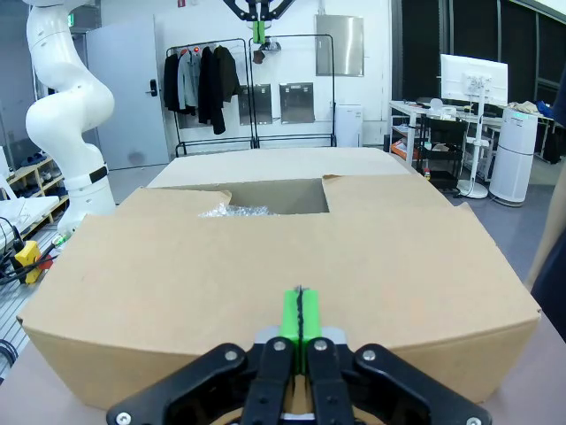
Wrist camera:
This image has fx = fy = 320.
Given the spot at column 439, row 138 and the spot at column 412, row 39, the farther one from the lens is the spot at column 412, row 39.
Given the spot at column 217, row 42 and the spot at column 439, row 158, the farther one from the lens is the spot at column 217, row 42.
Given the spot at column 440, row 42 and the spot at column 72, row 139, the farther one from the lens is the spot at column 440, row 42.
